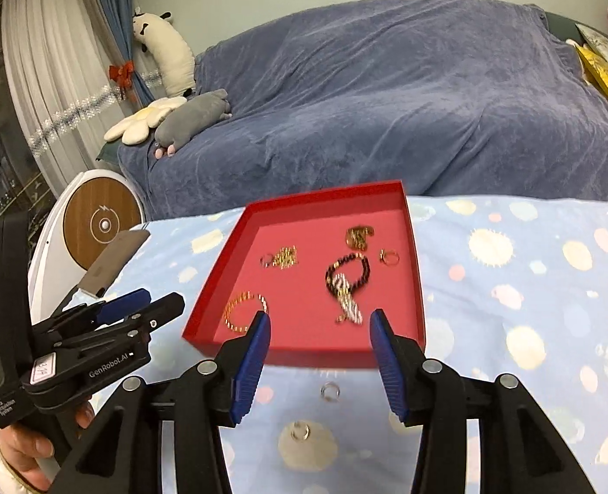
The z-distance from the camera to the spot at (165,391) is 0.07 meters.
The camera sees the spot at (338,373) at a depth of 0.23 meters.
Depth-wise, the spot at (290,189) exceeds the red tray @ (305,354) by 0.69 meters.
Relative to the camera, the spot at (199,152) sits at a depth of 0.99 meters.
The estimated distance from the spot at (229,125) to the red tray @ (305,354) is 1.13 meters.
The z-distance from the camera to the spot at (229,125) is 1.08 meters.
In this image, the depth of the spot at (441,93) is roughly 0.74 meters.
